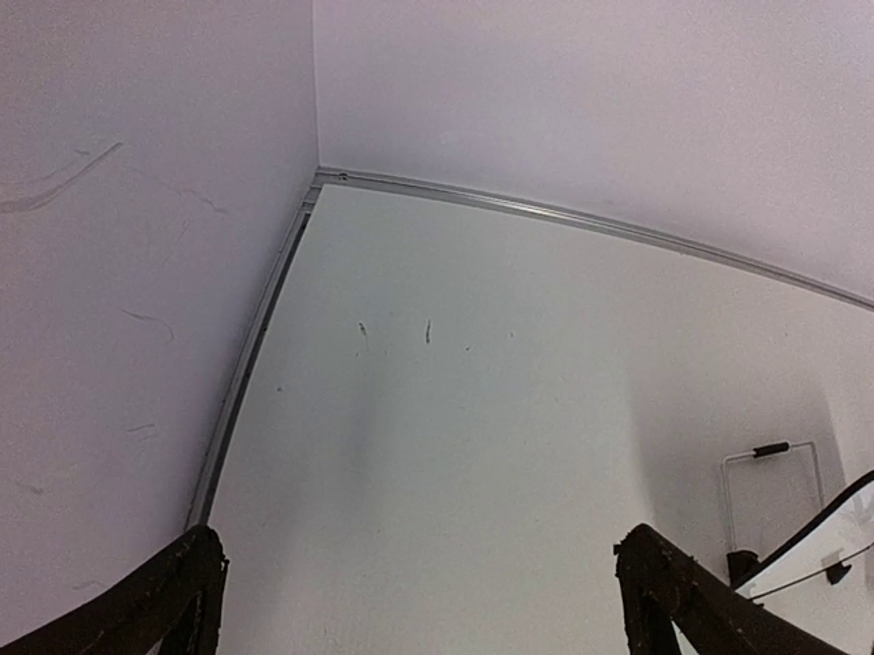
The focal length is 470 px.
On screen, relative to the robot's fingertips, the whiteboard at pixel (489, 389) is higher.
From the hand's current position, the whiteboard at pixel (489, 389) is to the right.
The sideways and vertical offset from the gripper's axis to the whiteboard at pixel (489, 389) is 5.7 cm to the right and 15.2 cm down.
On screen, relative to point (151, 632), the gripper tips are higher.
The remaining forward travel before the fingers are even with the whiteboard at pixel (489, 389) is 29.1 cm.
